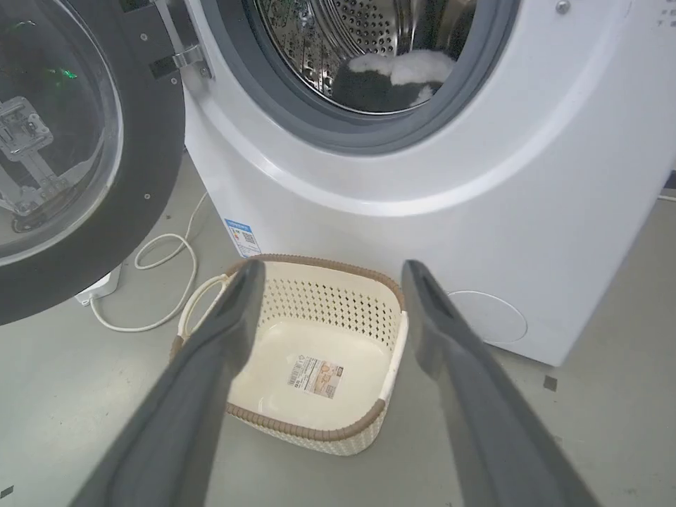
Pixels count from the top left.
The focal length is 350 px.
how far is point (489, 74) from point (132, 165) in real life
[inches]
15.6 inches.

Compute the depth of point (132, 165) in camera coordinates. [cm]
40.3 centimetres.

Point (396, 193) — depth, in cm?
43.7 centimetres.

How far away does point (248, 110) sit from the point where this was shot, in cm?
47.1 centimetres.

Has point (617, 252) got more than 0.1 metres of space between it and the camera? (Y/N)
Y.

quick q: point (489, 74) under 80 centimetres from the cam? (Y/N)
Y.

